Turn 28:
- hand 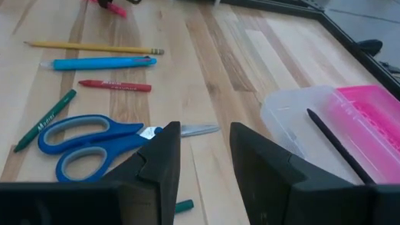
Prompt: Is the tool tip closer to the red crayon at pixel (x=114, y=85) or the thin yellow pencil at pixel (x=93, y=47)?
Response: Closer one's the red crayon.

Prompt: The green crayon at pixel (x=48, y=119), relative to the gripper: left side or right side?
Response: For the green crayon at pixel (x=48, y=119), it's left.

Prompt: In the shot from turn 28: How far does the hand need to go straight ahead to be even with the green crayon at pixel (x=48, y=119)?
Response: Around 13.0 cm to go.

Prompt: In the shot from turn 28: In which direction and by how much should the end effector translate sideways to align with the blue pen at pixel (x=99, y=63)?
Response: 12.0 cm to the left, roughly.

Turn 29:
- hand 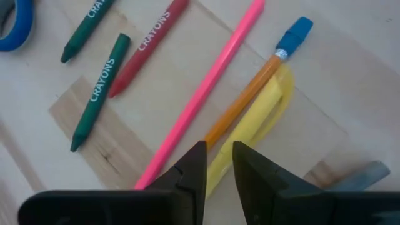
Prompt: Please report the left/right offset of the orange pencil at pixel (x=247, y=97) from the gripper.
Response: 1.8 cm to the right to line up with the orange pencil at pixel (x=247, y=97).

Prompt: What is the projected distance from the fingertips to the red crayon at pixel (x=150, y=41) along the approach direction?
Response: About 5.1 cm, forward only.

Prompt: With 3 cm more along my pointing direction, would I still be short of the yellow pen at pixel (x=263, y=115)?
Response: no

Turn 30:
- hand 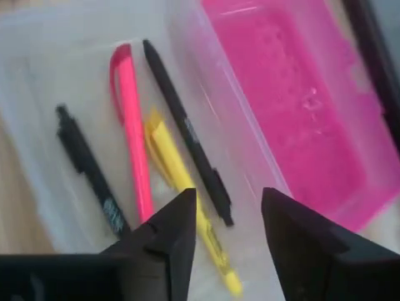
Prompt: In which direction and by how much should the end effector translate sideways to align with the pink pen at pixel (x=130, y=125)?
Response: That's 5.8 cm to the left.

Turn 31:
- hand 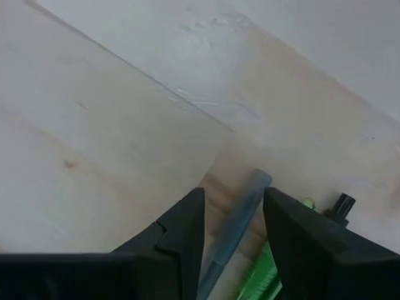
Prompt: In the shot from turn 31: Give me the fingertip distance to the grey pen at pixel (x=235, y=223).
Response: About 1.5 cm straight-line.

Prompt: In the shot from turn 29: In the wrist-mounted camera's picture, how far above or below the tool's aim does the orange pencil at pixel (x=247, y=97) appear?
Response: 2.2 cm up in the wrist view.

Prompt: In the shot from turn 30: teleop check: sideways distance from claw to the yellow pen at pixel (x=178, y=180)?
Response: Best guess: 2.8 cm to the left.

